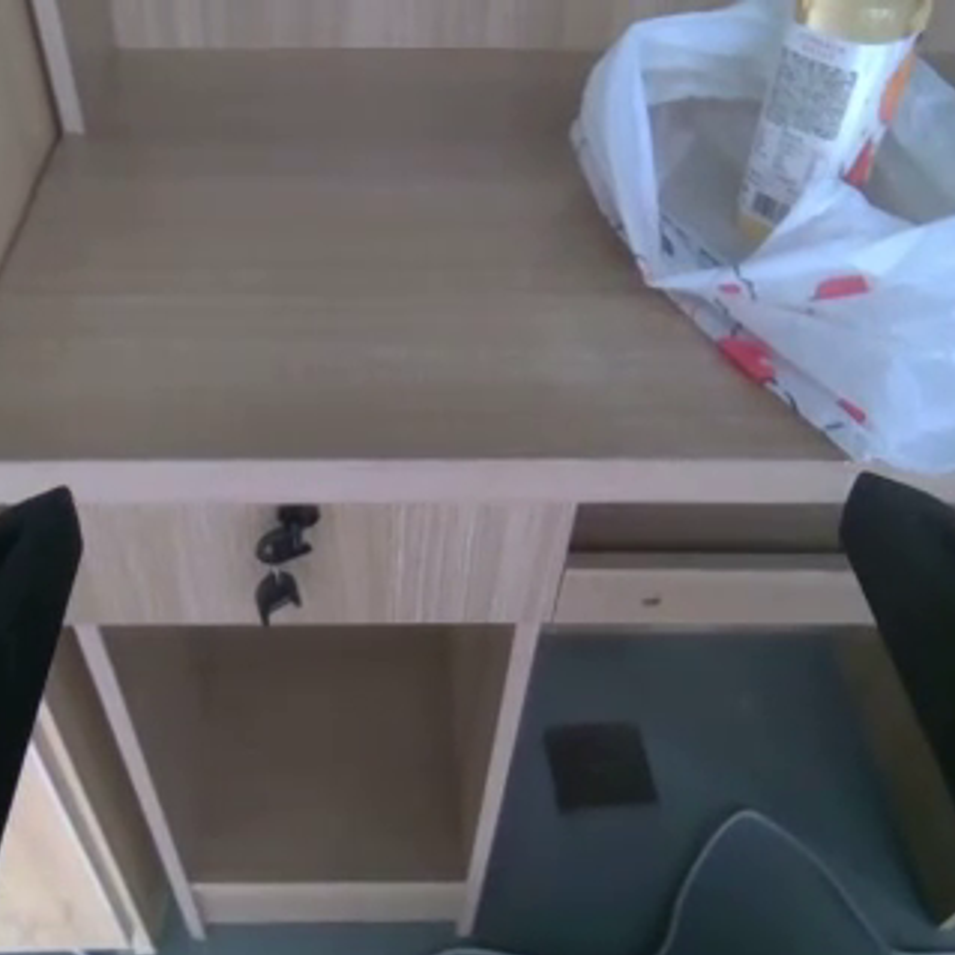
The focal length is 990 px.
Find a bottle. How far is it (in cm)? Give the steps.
Pixel: (839, 79)
Edges: (766, 94), (882, 134)
Apparent size = sqrt((882 - 766)^2 + (134 - 94)^2) = 123 px
True size: about 6.7 cm
Depth = focal length * true size / apparent size = 990 * 6.7 / 123 = 53.9 cm
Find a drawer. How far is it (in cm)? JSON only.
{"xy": [408, 564], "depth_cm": 54.5}
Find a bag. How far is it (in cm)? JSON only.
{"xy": [887, 315], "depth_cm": 44.1}
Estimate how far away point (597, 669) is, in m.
1.203
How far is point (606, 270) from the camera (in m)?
0.575
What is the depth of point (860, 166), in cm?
55.2
